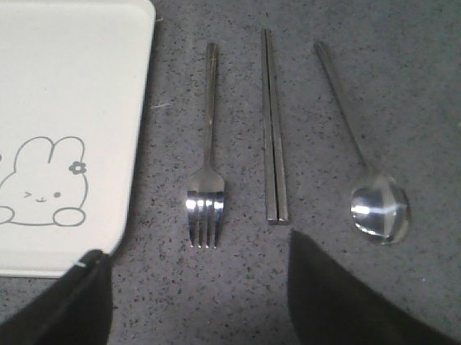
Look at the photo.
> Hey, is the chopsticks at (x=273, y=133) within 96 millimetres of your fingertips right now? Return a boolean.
False
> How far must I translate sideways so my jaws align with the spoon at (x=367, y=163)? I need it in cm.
Right: 11 centimetres
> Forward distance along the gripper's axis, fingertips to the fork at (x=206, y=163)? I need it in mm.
163 millimetres
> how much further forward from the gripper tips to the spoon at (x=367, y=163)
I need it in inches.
7 inches
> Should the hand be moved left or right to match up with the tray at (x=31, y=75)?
Left
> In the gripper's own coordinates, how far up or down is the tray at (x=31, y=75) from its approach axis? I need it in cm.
Up: 2 centimetres
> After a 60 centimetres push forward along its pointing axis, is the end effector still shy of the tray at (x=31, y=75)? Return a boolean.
False
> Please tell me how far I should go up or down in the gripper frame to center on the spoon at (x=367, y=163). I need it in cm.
Down: 3 centimetres
